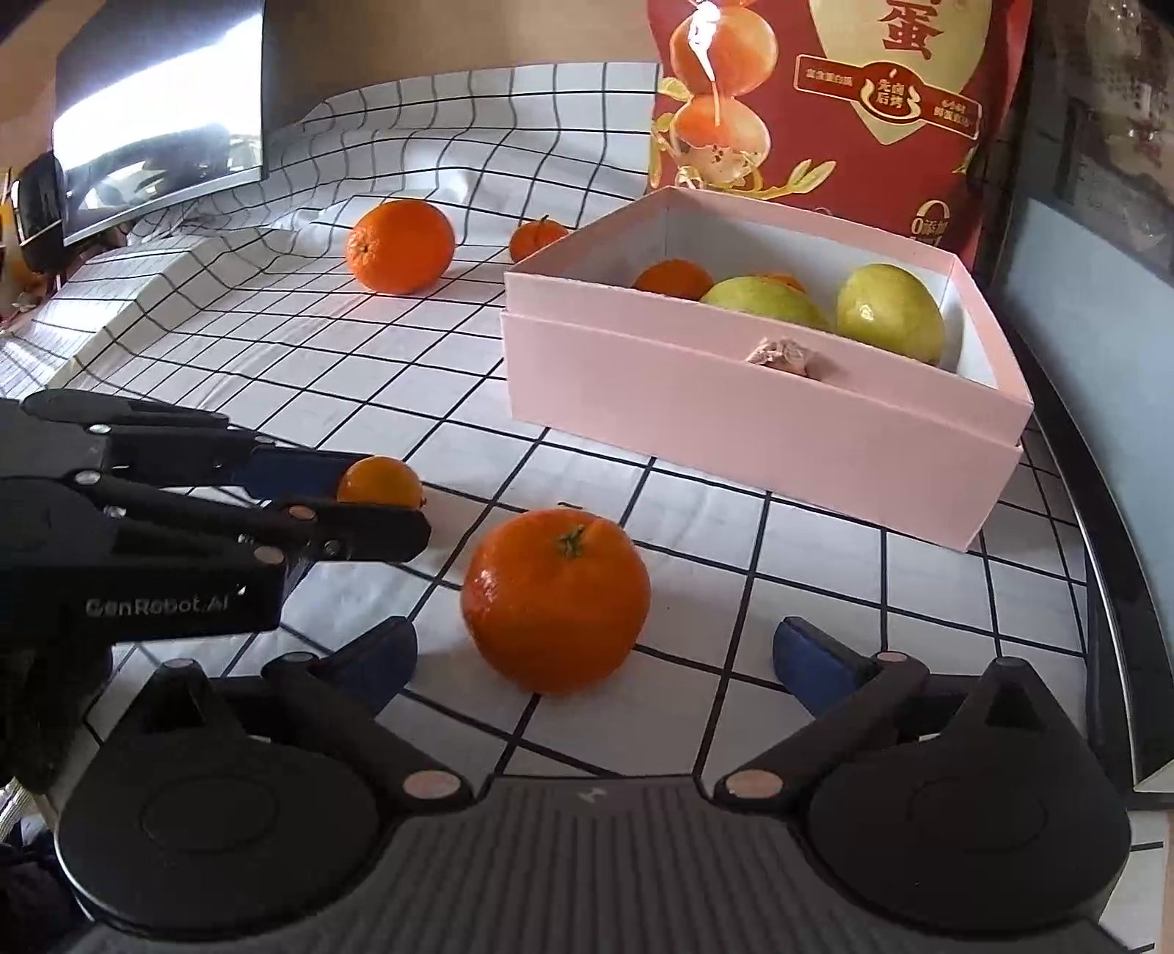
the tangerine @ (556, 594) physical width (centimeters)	4.8
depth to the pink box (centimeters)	16.7
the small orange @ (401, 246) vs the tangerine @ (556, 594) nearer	tangerine
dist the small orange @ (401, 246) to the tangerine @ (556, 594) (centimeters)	28.7
